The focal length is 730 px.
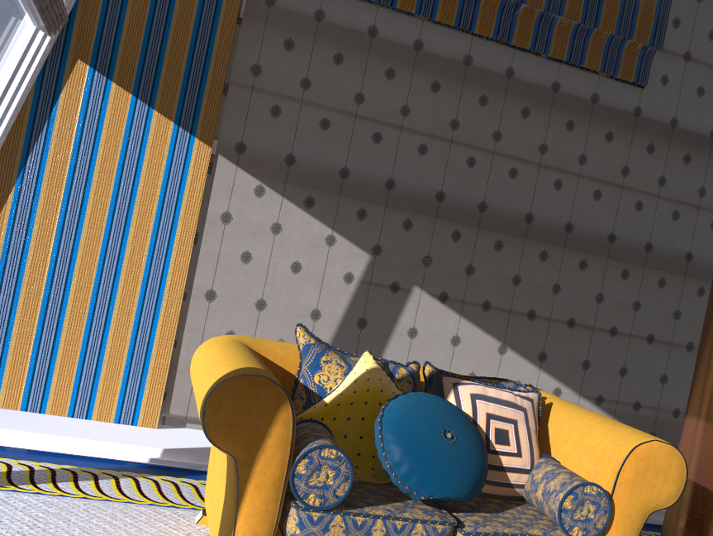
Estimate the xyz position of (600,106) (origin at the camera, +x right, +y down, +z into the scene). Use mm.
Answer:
(1674, -1109, 5074)

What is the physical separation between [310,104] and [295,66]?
242 mm

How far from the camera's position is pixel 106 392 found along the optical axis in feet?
13.8

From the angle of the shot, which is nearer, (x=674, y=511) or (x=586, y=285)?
(x=674, y=511)

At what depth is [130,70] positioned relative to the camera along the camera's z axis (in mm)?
4177

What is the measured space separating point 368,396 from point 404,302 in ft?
6.44

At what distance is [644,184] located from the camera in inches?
205

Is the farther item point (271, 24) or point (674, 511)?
point (271, 24)

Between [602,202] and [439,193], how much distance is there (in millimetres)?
1214

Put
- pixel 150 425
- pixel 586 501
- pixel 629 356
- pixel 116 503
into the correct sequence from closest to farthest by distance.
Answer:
pixel 586 501 < pixel 116 503 < pixel 150 425 < pixel 629 356

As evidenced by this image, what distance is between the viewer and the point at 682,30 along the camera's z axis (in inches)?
206

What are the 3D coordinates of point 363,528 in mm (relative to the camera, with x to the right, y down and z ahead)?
(22, 872, 2439)

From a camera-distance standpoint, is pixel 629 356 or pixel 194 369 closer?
pixel 194 369

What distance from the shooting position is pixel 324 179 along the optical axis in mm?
4553

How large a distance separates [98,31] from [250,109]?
942mm

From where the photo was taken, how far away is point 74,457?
378 cm

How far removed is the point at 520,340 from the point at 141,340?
2.48 meters

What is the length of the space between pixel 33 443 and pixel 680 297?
14.3 feet

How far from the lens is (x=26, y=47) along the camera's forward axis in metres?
3.92

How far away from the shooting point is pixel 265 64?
14.5ft

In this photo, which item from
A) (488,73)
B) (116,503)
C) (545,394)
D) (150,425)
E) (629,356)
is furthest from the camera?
(629,356)

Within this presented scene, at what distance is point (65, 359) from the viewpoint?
414 centimetres

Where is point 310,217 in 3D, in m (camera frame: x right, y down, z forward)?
(-0.29, -0.31, 4.54)
